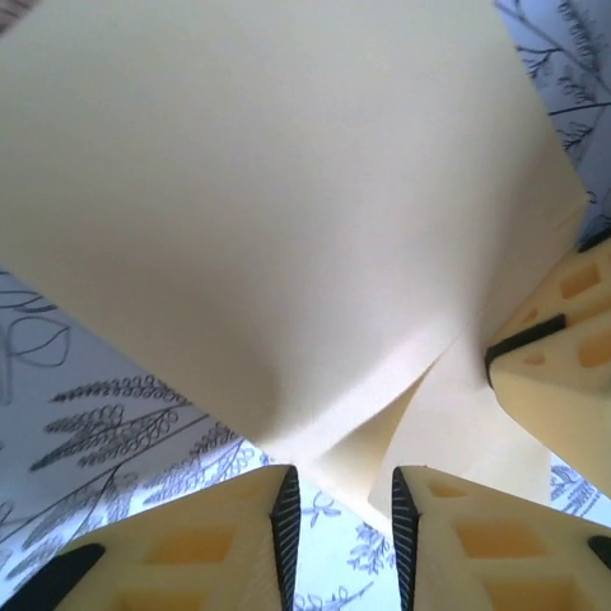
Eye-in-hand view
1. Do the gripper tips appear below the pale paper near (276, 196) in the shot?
yes
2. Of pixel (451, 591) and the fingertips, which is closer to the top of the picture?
the fingertips
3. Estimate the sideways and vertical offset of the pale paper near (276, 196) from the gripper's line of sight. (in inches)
0.5 in to the left, 2.0 in up
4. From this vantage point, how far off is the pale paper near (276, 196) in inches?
3.6 in
